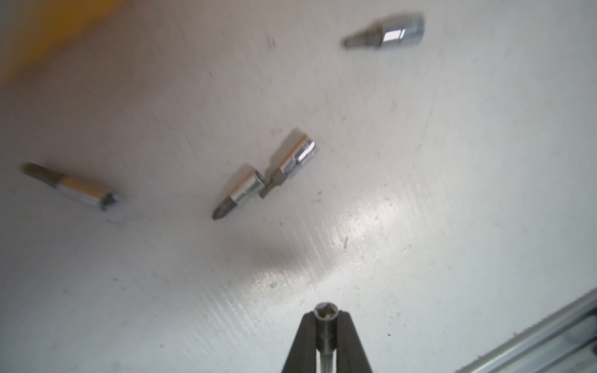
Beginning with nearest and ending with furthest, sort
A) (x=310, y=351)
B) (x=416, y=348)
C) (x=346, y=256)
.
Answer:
(x=310, y=351) → (x=346, y=256) → (x=416, y=348)

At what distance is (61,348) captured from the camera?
0.118 m

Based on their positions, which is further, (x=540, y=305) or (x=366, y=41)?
(x=540, y=305)

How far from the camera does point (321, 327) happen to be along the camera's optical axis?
0.260 ft

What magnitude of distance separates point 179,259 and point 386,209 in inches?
4.82

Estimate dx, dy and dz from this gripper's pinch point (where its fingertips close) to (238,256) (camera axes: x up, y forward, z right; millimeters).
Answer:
(16, 25, -40)

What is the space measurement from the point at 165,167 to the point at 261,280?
0.078 meters

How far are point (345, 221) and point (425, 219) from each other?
0.171 feet

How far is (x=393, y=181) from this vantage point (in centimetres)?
12.4

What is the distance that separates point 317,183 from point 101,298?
133 millimetres

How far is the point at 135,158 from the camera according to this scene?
103mm

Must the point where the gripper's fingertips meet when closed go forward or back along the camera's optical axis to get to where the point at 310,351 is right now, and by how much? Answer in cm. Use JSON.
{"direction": "back", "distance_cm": 2.8}

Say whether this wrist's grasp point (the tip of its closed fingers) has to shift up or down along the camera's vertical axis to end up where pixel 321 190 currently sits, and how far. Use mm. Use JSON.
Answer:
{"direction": "up", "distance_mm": 52}

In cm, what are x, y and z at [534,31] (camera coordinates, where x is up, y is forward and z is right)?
(8.7, 11.8, 12.8)

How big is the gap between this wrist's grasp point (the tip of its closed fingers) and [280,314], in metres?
0.044

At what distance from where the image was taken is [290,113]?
0.357 ft

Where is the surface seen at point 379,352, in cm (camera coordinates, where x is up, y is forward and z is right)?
(-10.5, 14.8, 5.0)

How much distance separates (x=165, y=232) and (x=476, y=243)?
0.193m

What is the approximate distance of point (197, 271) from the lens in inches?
4.68

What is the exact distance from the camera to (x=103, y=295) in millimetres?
115

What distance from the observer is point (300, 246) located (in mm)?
124

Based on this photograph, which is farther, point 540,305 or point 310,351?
point 540,305

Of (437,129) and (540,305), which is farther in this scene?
(540,305)

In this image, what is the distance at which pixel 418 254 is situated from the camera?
0.448ft

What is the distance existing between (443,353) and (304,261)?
0.433ft

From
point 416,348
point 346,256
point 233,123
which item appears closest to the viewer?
point 233,123

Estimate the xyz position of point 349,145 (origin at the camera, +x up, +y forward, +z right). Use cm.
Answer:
(2.5, 11.6, 2.3)
